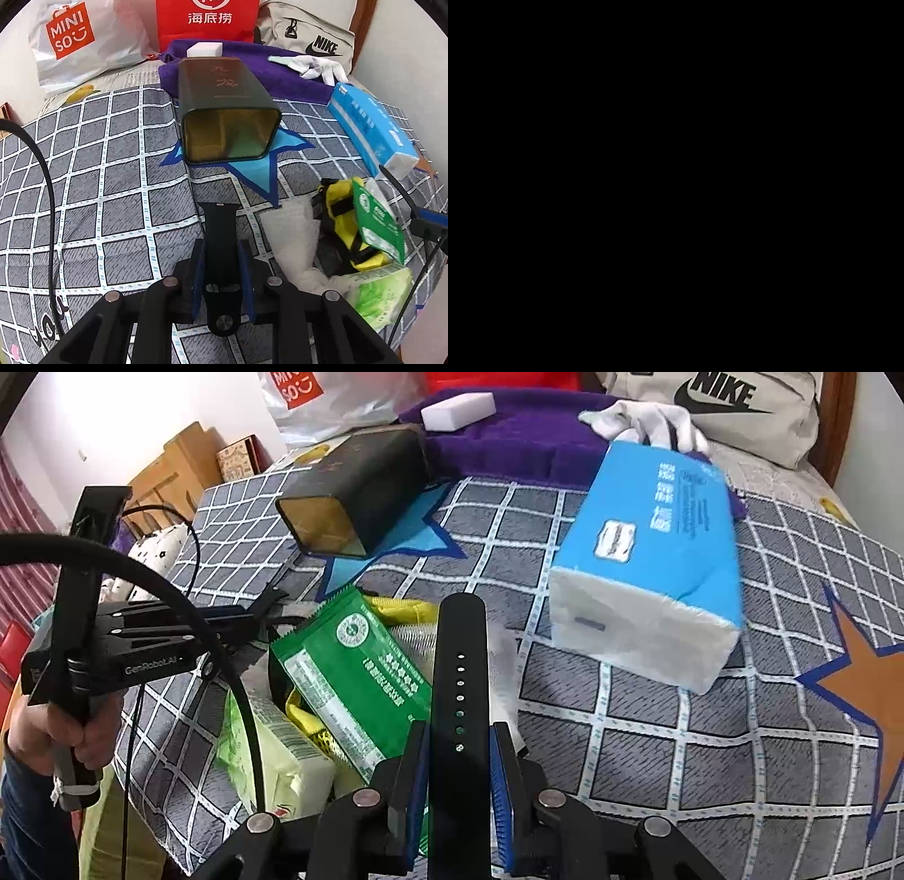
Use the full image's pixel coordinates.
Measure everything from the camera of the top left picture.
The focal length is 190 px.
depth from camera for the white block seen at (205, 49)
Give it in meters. 0.270
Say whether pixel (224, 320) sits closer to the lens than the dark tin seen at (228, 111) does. yes
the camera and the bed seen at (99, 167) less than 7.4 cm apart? no
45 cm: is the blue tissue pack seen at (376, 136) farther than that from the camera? no
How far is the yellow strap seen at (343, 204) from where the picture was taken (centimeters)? 13.9
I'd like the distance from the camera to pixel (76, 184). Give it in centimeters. 14.8
